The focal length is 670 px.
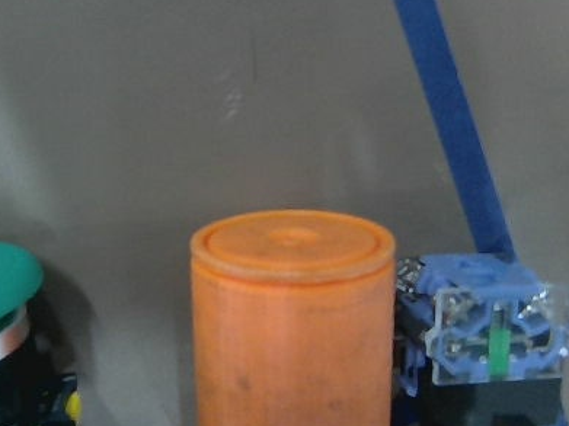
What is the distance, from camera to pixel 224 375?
0.480 ft

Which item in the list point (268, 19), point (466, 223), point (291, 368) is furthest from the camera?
point (466, 223)

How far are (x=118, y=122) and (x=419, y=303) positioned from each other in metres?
0.09

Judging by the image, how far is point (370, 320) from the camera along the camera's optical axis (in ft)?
0.47

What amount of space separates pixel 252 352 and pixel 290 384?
0.01 m

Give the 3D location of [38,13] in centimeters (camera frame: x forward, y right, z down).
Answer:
(15.2, -5.7, -4.6)

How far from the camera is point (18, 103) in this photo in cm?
15.6

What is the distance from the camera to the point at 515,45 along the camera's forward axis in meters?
0.18

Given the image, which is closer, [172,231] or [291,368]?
[291,368]

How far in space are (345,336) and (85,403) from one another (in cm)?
8.0

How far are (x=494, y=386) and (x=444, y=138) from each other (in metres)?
0.06

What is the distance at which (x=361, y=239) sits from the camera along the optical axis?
153 mm

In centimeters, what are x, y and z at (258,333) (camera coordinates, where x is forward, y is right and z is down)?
(14.0, -0.5, 2.5)

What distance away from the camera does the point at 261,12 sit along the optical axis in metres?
0.16

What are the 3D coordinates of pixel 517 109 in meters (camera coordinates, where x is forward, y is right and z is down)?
(0.184, 0.061, -0.028)

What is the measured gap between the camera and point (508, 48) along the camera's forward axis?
179 mm

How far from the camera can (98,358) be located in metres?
0.18

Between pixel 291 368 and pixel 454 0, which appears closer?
pixel 291 368

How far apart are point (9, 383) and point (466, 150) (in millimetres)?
127

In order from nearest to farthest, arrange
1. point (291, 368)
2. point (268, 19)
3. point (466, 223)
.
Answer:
point (291, 368) → point (268, 19) → point (466, 223)

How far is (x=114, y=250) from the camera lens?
170 mm

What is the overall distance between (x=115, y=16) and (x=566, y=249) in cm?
13.9
